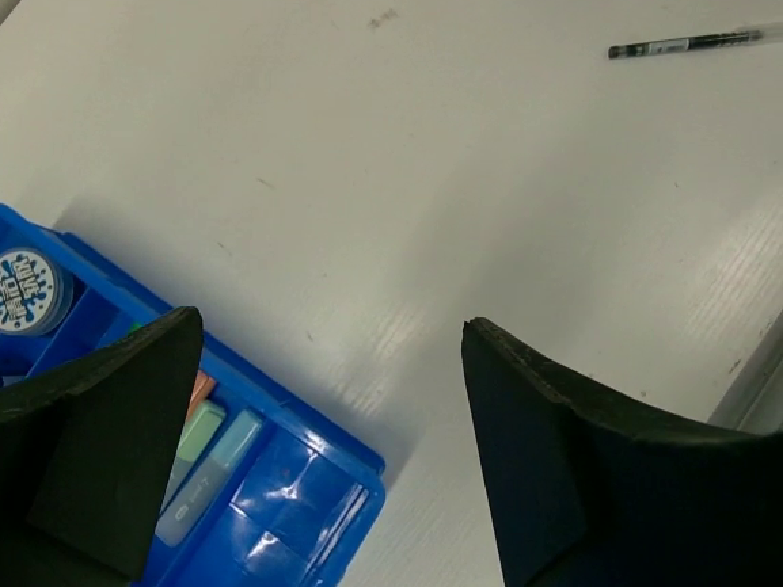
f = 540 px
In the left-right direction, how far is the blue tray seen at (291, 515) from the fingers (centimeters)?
3.9 to the left

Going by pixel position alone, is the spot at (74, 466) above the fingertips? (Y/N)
N

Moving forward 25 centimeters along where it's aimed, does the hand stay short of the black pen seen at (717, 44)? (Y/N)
Y

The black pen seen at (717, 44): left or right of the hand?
right

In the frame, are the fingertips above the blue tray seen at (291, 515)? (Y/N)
Y

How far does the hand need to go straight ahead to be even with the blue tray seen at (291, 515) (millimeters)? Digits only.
27

